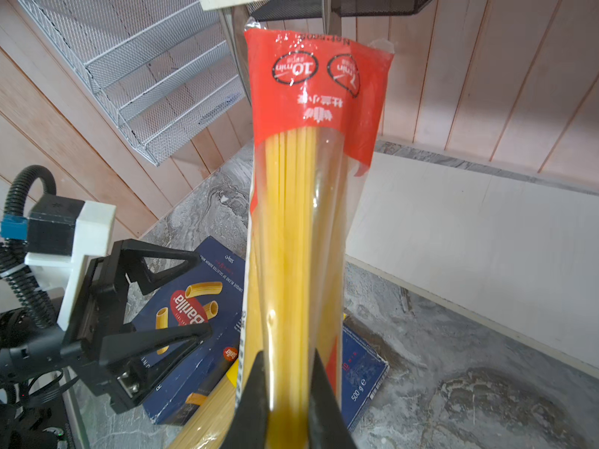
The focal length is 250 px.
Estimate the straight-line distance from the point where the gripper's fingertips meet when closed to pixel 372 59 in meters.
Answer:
0.12

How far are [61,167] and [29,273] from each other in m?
0.42

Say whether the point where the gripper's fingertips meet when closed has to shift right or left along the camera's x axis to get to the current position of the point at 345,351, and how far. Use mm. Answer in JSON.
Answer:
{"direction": "right", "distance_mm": 61}

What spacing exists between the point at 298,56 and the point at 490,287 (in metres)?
0.31

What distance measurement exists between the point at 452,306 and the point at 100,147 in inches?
26.10

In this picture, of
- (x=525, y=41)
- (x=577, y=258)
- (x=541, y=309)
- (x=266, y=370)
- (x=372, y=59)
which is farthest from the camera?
(x=525, y=41)

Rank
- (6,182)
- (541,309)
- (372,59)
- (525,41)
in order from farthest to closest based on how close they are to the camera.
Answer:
(6,182) > (525,41) > (541,309) > (372,59)

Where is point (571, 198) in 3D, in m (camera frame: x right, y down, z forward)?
(0.326, -0.030, 0.330)

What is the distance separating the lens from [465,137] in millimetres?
500

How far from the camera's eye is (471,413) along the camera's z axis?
0.28 meters

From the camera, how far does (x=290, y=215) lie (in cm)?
7.9

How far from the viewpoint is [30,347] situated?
176 mm

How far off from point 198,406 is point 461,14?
0.63m

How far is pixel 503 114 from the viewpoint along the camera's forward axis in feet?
1.44

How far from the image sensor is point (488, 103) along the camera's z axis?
44.2cm

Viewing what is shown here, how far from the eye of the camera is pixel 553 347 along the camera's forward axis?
250 mm

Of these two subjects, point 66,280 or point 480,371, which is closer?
point 66,280

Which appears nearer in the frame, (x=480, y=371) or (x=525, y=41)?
(x=480, y=371)

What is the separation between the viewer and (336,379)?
0.312 ft

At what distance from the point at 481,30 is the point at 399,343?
0.44 meters

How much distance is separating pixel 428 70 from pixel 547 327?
1.326 ft

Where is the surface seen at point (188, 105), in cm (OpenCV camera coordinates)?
(-26.4, -26.4, 57.0)

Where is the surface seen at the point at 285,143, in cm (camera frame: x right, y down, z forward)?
(-0.5, -2.6, 8.6)

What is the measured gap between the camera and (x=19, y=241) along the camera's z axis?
0.17 m

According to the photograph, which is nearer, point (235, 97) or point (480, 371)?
point (480, 371)

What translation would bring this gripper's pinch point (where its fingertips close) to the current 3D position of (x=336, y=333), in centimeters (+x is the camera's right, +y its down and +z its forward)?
(2.2, -1.1, 0.0)

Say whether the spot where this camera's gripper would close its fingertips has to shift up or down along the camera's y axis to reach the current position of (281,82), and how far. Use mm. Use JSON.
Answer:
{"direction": "up", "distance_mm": 98}
